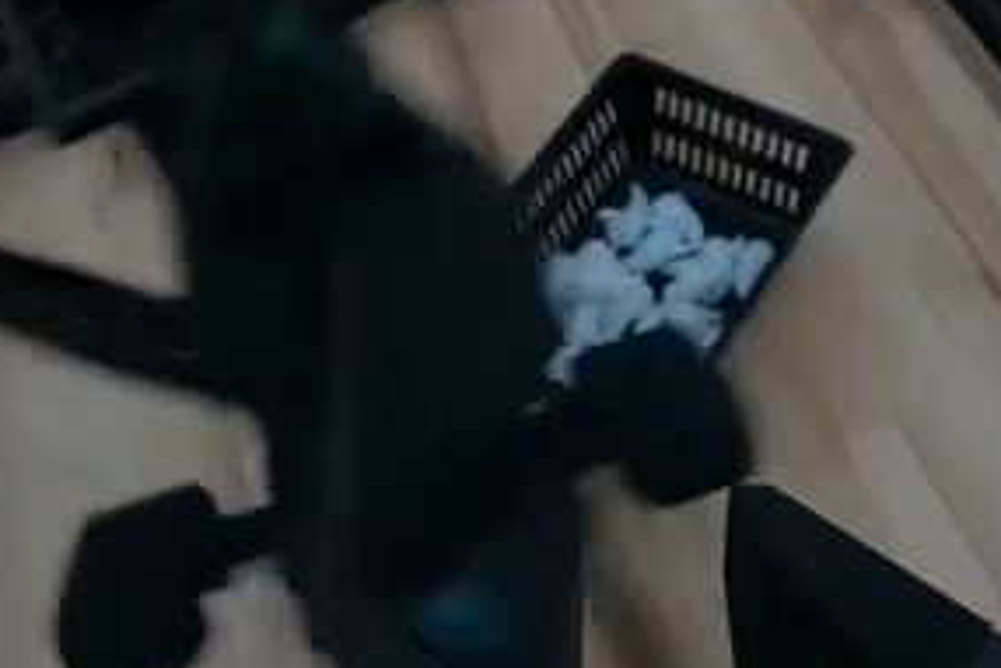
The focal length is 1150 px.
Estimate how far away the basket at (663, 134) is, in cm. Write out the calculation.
Physical size ~ 11.2 cm
Edge pixels: (564, 123), (789, 251)
Apparent size = sqrt((789 - 564)**2 + (251 - 123)**2) = 259 px
Distance from the camera = focal length * physical size / apparent size = 1150 * 11.2 / 259 = 49.7 cm
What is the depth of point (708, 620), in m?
0.42
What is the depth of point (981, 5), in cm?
54.3
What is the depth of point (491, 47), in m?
0.59
